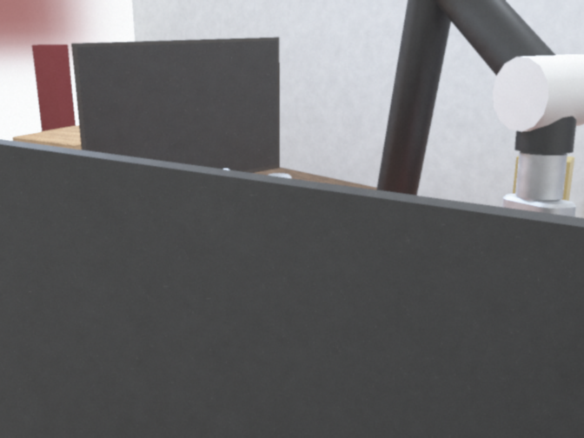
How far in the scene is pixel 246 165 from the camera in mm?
1776

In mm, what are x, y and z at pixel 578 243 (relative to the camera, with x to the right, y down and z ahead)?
(175, 15, 401)

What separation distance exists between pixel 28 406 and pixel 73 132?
6.903 ft

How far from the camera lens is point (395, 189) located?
1.025 m

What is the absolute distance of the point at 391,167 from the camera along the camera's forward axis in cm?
101.4

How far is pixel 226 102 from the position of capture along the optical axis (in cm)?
168.6

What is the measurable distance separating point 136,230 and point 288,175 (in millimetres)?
1010

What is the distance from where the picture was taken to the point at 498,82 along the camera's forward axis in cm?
78.9

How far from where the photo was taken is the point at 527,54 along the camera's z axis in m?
0.773

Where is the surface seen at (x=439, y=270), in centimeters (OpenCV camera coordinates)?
(10.3, 3.6, 45.2)

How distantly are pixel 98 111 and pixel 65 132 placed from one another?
4.434 ft

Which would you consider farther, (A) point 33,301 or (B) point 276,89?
(B) point 276,89

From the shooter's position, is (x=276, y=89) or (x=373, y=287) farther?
(x=276, y=89)

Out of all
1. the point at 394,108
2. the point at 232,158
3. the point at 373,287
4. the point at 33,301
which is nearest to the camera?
the point at 373,287

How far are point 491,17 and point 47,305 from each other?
0.632 metres

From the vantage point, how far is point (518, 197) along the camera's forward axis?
0.808 metres

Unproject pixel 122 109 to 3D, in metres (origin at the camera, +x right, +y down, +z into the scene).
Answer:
(-0.400, -0.257, 1.495)

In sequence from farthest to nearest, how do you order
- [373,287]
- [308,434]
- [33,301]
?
[33,301] > [308,434] > [373,287]

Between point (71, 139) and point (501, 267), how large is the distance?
7.758 ft

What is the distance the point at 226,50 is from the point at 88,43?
1.232ft

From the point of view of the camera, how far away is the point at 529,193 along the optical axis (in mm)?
787

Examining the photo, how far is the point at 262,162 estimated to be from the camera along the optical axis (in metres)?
1.811

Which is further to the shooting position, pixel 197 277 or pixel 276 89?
pixel 276 89
